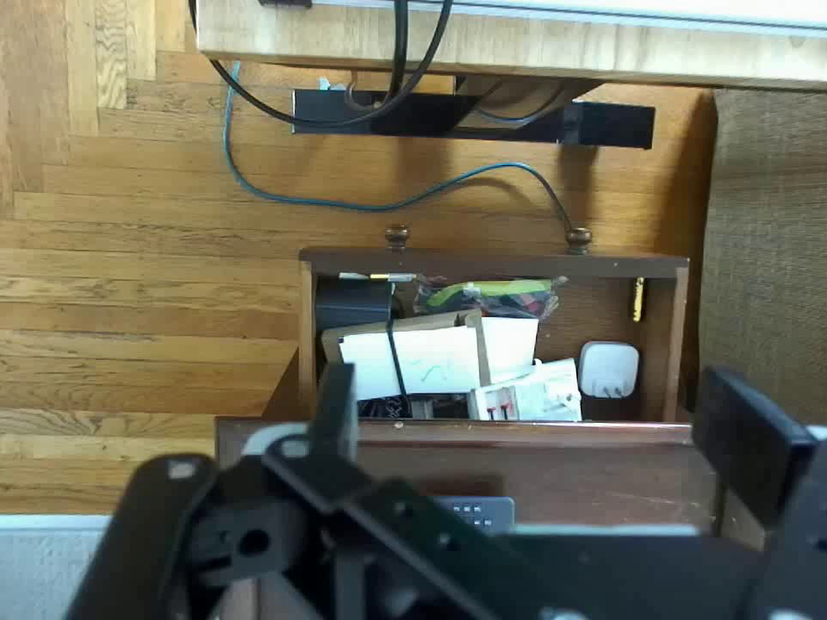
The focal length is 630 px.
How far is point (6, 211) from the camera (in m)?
1.183
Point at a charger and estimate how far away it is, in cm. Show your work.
Pixel: (608, 369)
Opposite edges: (577, 368), (638, 371)
Size in the image = sqrt((638 - 577)^2 + (371 - 368)^2) = 61 px
True size: about 6.6 cm
Distance = focal length * true size / size in the image = 630 * 6.6 / 61 = 68.2 cm
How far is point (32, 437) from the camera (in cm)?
126.3
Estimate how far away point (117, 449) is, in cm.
127.3
